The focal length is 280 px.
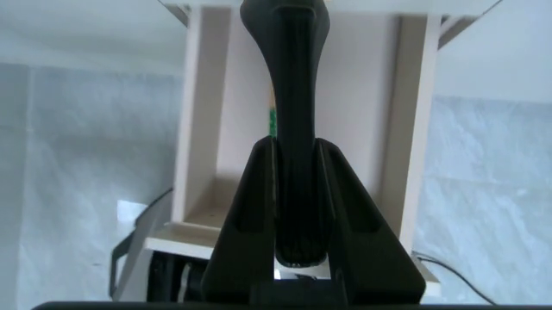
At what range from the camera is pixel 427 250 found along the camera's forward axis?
0.923m

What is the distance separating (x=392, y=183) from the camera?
19.55 inches

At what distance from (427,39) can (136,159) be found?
1024 mm

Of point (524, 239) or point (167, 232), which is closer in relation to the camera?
point (167, 232)

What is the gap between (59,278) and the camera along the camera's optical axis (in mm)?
1137

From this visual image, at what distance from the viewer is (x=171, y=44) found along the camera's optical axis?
0.563m

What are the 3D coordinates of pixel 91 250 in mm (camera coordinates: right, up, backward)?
(-728, -383, -1110)

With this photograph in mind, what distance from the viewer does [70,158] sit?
110.6cm

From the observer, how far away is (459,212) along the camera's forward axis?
2.959 feet

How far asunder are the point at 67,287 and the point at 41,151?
56.3cm

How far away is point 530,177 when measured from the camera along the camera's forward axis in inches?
34.18

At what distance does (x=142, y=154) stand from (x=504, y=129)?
1243mm

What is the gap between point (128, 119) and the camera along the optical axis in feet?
3.514

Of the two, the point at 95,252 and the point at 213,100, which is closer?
the point at 213,100

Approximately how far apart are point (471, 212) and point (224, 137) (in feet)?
2.712

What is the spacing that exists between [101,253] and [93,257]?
4.0 centimetres

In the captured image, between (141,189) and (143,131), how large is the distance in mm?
222

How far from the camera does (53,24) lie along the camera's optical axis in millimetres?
496

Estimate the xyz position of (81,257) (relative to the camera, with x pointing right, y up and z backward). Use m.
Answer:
(-0.775, -0.417, -1.117)

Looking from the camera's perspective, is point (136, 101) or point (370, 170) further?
point (136, 101)

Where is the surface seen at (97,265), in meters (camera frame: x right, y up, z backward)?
(-0.705, -0.445, -1.111)
